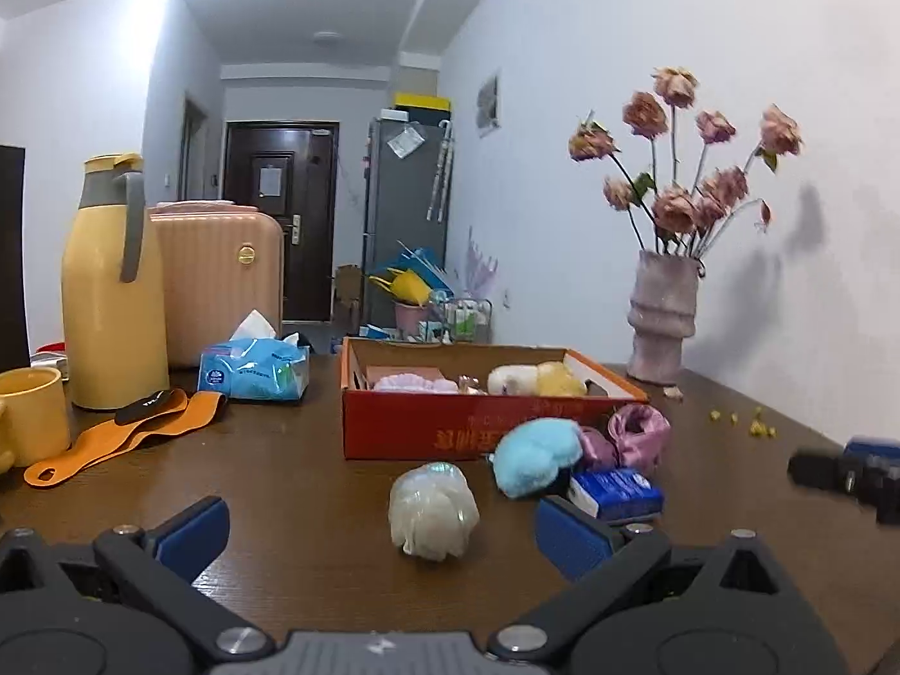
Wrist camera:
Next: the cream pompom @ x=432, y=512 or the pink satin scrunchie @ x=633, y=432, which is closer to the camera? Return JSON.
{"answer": "cream pompom"}
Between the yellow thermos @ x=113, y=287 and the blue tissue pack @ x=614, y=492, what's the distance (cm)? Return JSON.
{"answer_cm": 55.2}
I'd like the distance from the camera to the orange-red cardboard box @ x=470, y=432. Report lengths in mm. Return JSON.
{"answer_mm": 454}
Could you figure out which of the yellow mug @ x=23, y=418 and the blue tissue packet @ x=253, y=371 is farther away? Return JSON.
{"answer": "blue tissue packet"}
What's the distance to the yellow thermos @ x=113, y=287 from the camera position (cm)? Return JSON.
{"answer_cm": 48.1}
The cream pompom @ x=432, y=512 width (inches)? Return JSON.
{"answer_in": 2.3}
